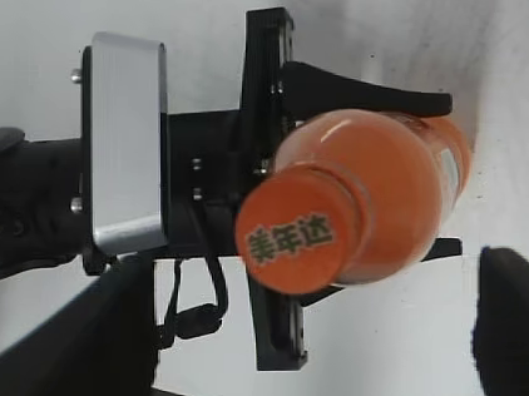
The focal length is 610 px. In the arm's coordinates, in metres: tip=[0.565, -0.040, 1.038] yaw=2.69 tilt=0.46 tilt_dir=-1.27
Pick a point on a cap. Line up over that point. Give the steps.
Cap: pixel (301, 231)
Where the gripper would land: (357, 260)
Gap right in the picture: about -0.012 m
Gap up in the picture: about 0.009 m
Picture right, in the arm's axes = (cos(yaw), sin(yaw)) = (cos(2.69), sin(2.69)) = (-0.900, 0.436)
Picture up, in the arm's axes = (-sin(yaw), cos(yaw)) = (-0.436, -0.900)
Move = gap right * picture right + gap up * picture up = -0.012 * (-0.900, 0.436) + 0.009 * (-0.436, -0.900) = (0.007, -0.013) m
Goal = tip + move = (0.565, -0.040) + (0.007, -0.013) = (0.572, -0.053) m
Length of the move = sqrt(0.007^2 + (-0.013)^2) = 0.015 m
Lined up to begin with (within 0.02 m)? 0.015 < 0.02, so yes
